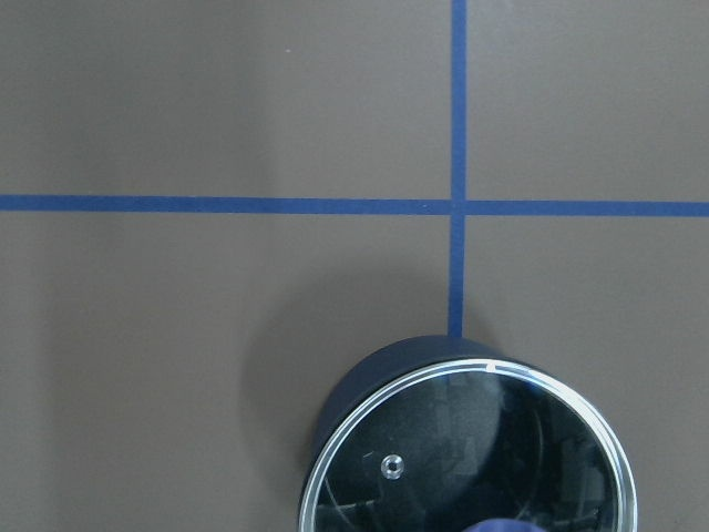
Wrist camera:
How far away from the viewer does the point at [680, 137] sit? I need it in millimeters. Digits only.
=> 347
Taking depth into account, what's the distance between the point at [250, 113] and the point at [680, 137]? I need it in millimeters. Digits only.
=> 288
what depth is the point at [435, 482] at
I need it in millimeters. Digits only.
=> 330
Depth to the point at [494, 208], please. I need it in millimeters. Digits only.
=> 342
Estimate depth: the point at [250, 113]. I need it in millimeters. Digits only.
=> 328
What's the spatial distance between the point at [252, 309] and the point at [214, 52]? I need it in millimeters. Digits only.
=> 165
